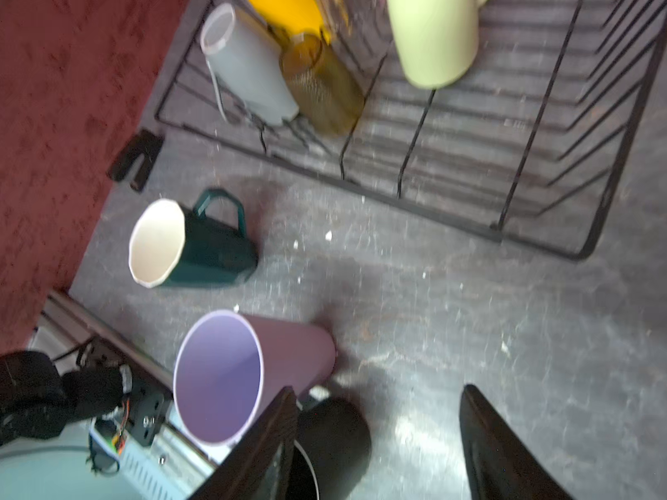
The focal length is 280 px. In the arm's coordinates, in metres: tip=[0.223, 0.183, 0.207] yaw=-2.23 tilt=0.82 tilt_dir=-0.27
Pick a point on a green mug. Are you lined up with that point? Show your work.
Green mug: pixel (185, 248)
Where the gripper would land, going straight down: (451, 358)
Offset right in the image ≈ -0.229 m
Offset up in the image ≈ 0.092 m
Image right, in the arm's axes = (cos(yaw), sin(yaw)) = (cos(-2.23), sin(-2.23)) = (-0.612, -0.790)
Image up, in the arm's axes = (-sin(yaw), cos(yaw)) = (0.790, -0.612)
Move = offset right · image right + offset up · image up = -0.229 · (-0.612, -0.790) + 0.092 · (0.790, -0.612) = (0.213, 0.125) m
New position = tip + move = (0.223, 0.183) + (0.213, 0.125) = (0.436, 0.308) m
Length of the move = √(0.213² + 0.125²) = 0.247 m
Lined up (within 0.02 m)? 0.247 ≥ 0.02, so no
